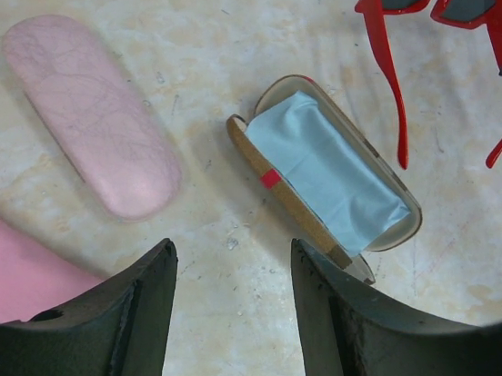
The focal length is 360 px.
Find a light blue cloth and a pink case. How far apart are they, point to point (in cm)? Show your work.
Light blue cloth: at (329, 175), depth ~ 28.3 cm
Pink case: at (95, 113), depth ~ 23.2 cm
Gap in the image plane ~ 17.2 cm
Depth gap = 28.3 - 23.2 = 5.1 cm
Distance = sqrt(gap in the image plane**2 + depth gap**2) = sqrt(17.2**2 + 5.1**2) = 17.9 cm
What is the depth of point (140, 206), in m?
0.236
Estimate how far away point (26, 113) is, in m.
0.257
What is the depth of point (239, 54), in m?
0.311
